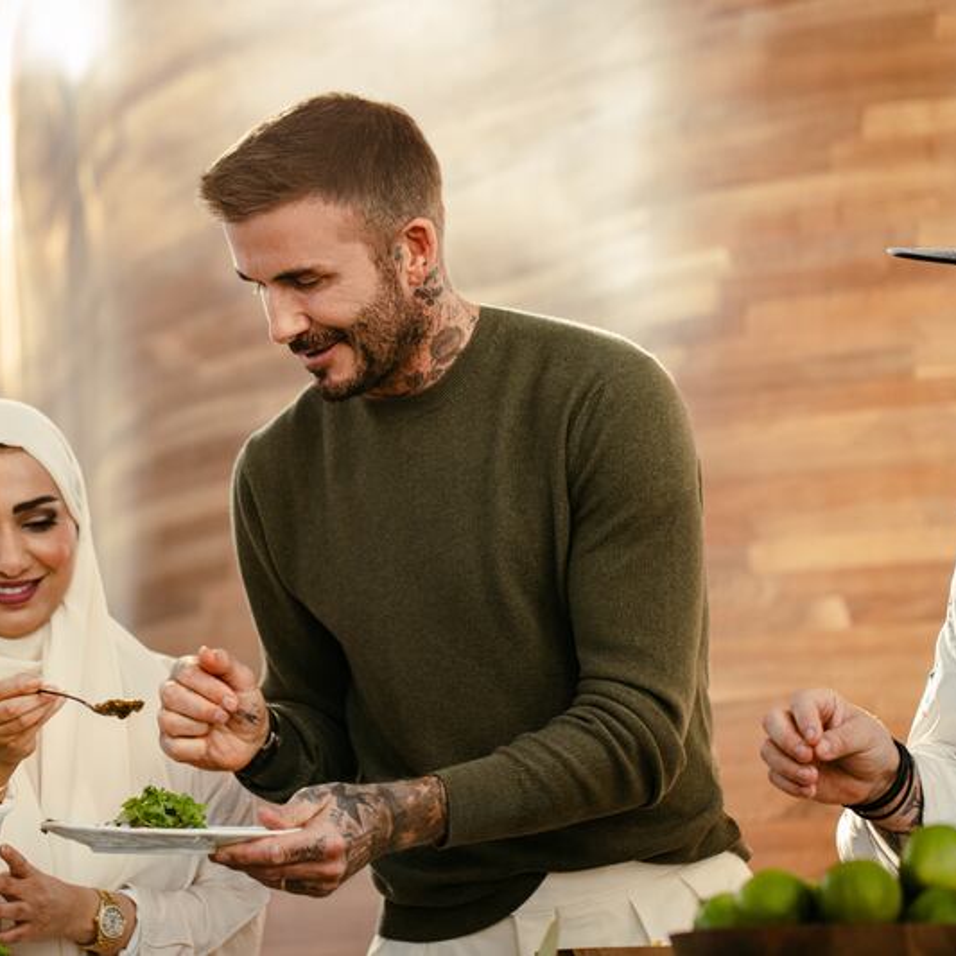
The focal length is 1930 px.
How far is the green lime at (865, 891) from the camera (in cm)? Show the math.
Edges: (817, 891), (902, 891)
Physical size ≈ 7.1 cm
Size in pixels = 902 - 817 = 85 px
Distance from the camera = focal length · physical size / size in pixels = 1930 · 7.1 / 85 = 161.2 cm
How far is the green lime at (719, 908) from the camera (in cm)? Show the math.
Edges: (695, 917), (739, 917)
Physical size ≈ 3.8 cm
Size in pixels = 739 - 695 = 44 px
Distance from the camera = focal length · physical size / size in pixels = 1930 · 3.8 / 44 = 166.7 cm
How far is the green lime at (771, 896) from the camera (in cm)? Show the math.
Edges: (737, 896), (813, 896)
Physical size ≈ 6.4 cm
Size in pixels = 813 - 737 = 76 px
Distance from the camera = focal length · physical size / size in pixels = 1930 · 6.4 / 76 = 162.5 cm
